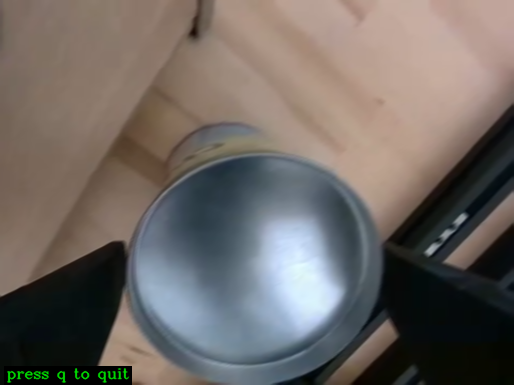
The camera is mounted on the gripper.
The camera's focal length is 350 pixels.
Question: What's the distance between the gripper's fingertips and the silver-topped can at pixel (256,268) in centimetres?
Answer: 1.2 cm

